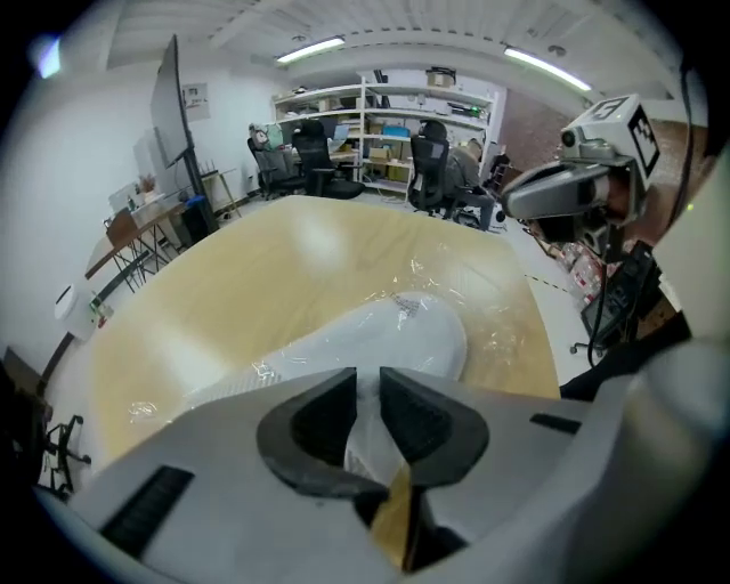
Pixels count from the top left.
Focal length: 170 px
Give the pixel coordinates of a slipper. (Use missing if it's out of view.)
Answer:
(399, 337)
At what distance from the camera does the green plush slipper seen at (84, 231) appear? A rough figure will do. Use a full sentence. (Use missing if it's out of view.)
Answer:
missing
